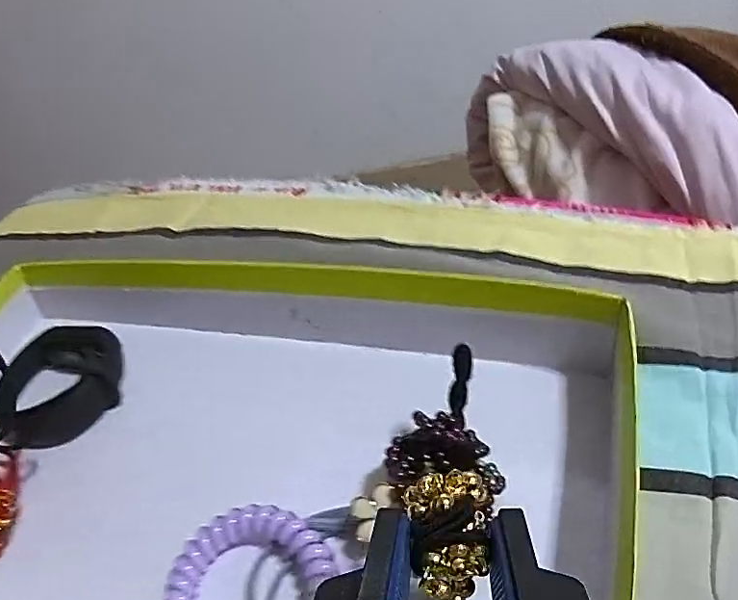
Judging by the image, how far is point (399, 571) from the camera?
0.092 metres

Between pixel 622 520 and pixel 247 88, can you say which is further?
pixel 247 88

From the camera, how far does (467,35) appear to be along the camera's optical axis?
1131mm

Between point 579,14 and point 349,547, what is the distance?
1.267 metres

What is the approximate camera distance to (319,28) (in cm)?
108.8

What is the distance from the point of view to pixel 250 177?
1256mm

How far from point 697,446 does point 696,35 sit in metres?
0.469

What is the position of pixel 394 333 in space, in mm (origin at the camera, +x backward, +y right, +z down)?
(-213, 9, 12)

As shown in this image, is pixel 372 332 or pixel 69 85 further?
pixel 69 85

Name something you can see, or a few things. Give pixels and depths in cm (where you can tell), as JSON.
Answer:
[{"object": "lilac spiral hair tie", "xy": [237, 582]}, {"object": "black wristband", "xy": [63, 383]}, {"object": "gold-and-purple beaded charm", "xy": [448, 504], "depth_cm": 11.8}]

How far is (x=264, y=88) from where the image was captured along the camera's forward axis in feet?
3.759

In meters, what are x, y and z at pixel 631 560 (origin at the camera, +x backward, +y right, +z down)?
(-0.108, 0.055, 0.055)

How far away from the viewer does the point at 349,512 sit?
0.161 metres

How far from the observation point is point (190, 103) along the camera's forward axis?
114.0cm

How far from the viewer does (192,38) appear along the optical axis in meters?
1.058

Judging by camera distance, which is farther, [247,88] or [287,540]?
[247,88]

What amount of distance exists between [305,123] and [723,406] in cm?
113.9

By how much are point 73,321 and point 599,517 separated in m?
0.249
